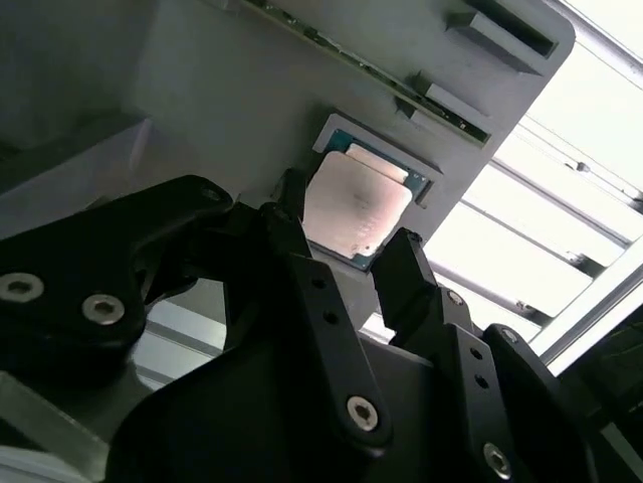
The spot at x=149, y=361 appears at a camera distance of 0.251 meters.
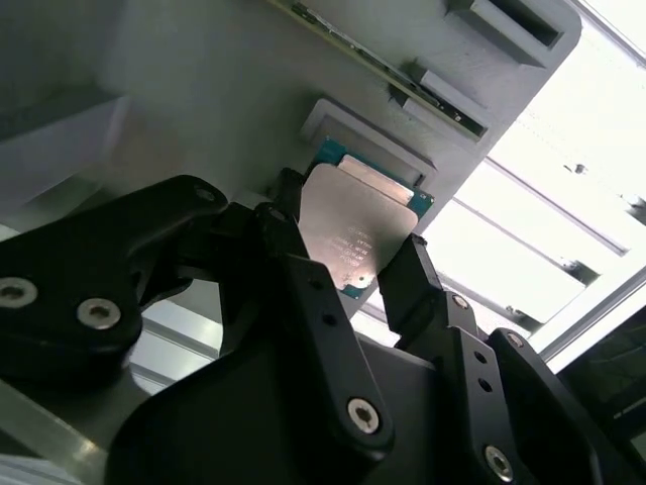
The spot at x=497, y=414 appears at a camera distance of 0.076 meters.
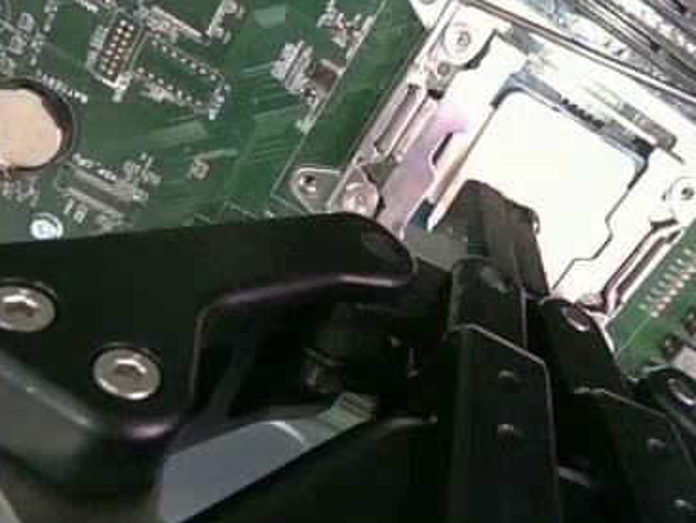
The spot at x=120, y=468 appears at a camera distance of 0.070 meters.
